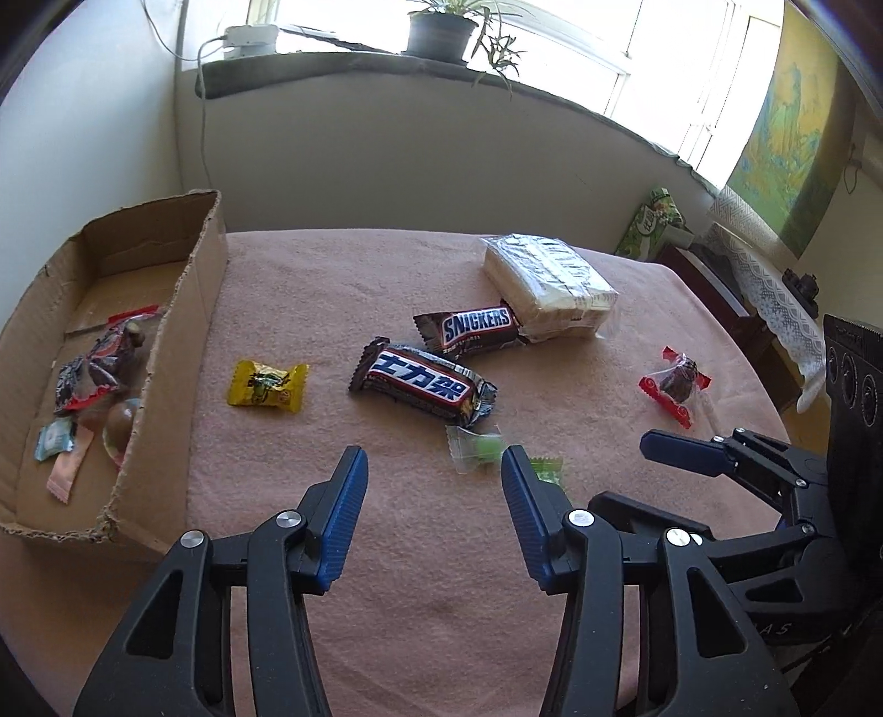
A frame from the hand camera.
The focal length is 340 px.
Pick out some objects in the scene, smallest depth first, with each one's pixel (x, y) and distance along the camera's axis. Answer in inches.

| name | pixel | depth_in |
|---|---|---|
| yellow wrapped candy | [253, 383] | 6.7 |
| green snack bag | [548, 469] | 6.9 |
| snickers bar | [455, 393] | 7.3 |
| snickers bar | [447, 335] | 8.5 |
| red wrapped candy | [674, 388] | 8.7 |
| green snack bag | [641, 240] | 32.7 |

